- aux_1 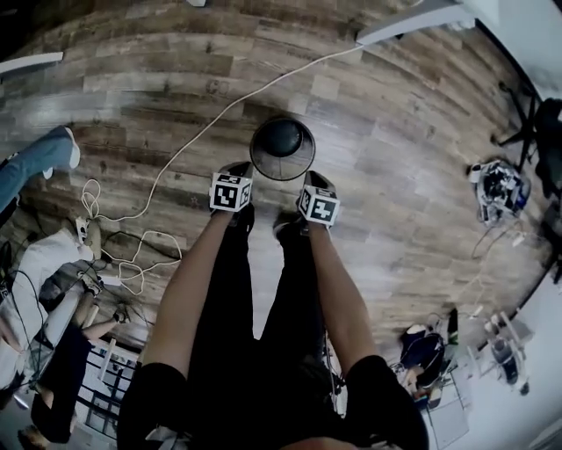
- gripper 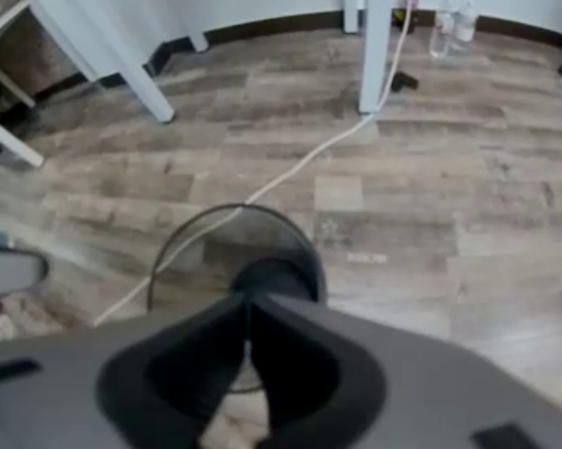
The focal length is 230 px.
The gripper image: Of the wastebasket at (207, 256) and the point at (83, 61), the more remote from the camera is the point at (83, 61).
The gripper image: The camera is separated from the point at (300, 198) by 59.3 cm.
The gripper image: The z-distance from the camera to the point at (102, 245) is 63.8 cm.
